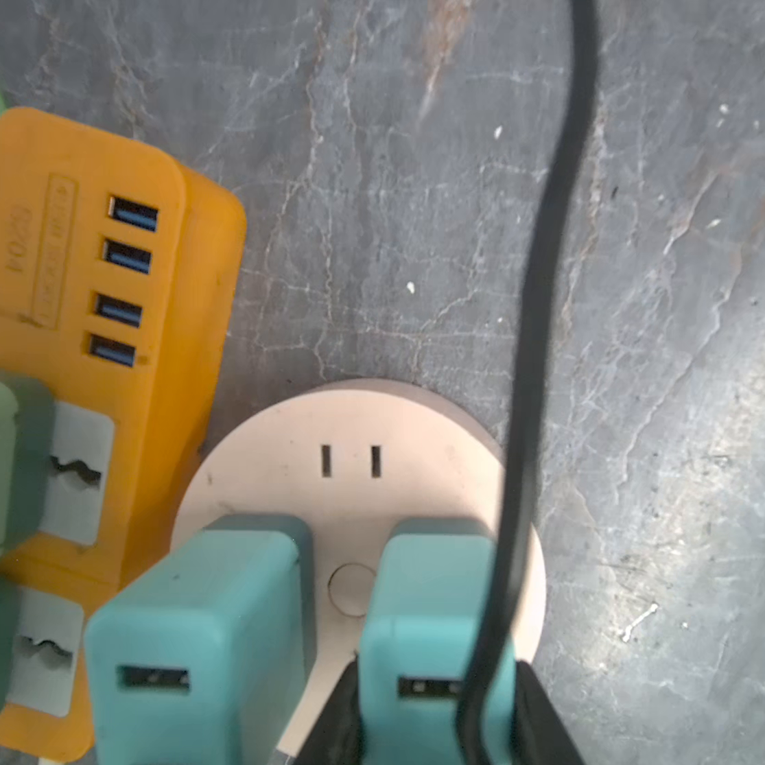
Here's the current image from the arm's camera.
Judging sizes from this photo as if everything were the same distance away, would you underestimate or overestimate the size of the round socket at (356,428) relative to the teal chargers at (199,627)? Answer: Underestimate
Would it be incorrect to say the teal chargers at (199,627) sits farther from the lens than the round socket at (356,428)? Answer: Yes
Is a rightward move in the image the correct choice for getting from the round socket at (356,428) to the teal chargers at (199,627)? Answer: No
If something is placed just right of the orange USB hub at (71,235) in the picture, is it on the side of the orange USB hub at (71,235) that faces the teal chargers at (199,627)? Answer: Yes
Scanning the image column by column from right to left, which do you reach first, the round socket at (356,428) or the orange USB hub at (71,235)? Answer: The round socket
